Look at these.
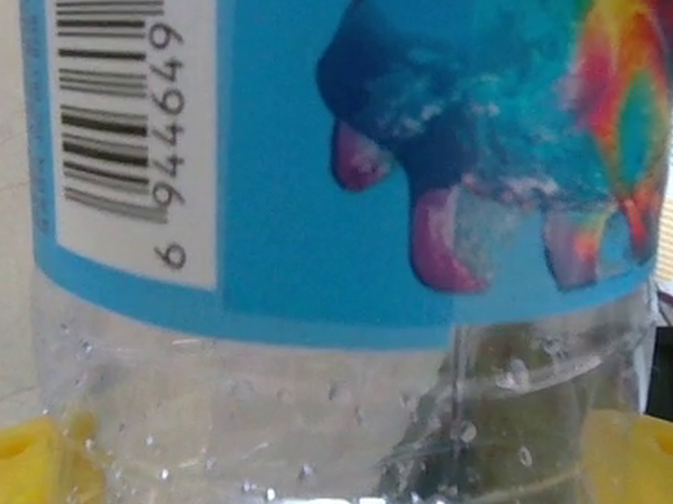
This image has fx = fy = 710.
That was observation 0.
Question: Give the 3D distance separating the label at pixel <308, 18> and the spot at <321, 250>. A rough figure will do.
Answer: 2 cm

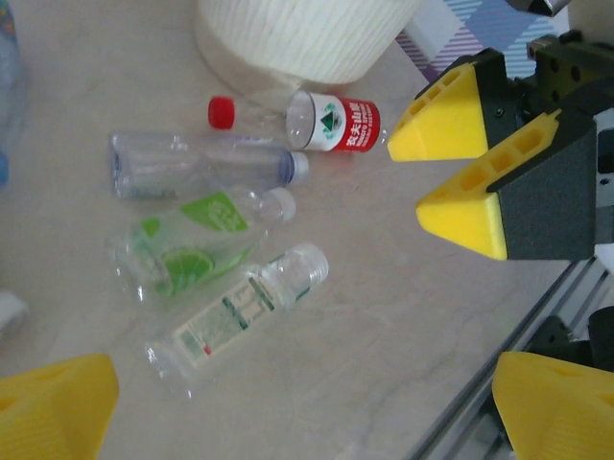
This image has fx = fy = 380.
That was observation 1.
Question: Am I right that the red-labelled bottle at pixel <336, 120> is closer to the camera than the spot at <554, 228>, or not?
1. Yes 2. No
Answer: 2.

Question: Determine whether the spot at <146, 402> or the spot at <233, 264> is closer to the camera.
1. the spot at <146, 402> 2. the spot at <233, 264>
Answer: 1.

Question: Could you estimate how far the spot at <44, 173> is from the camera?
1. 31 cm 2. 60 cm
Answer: 1.

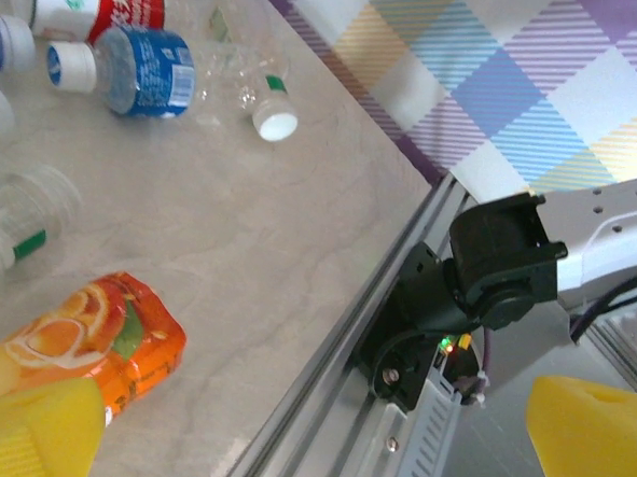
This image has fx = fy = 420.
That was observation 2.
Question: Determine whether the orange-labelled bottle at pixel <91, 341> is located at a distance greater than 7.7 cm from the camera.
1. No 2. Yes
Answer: 2.

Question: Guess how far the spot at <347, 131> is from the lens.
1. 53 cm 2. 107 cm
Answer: 1.

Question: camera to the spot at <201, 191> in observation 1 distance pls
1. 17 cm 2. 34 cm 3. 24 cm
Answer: 2.

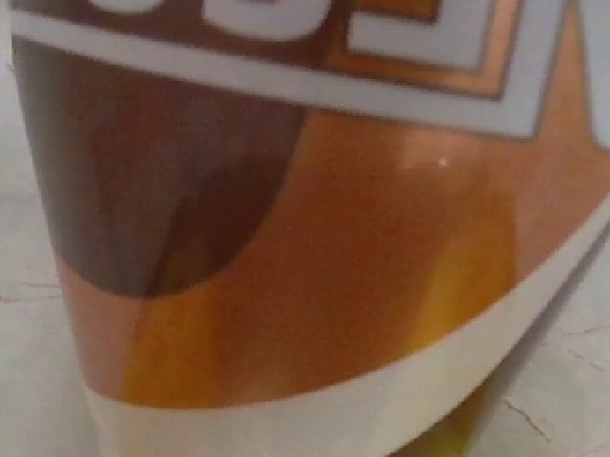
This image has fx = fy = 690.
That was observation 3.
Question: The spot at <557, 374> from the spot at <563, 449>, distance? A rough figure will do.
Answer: 1 cm

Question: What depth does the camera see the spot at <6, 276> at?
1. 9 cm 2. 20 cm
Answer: 1.

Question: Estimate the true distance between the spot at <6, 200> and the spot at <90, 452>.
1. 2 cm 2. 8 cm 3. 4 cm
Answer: 3.

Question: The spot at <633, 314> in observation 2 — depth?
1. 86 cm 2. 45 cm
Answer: 1.

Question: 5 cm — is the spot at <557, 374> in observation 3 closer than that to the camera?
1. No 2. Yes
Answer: 1.

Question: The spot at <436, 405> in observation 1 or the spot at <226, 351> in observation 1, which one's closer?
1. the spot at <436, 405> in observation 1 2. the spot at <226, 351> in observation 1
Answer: 2.

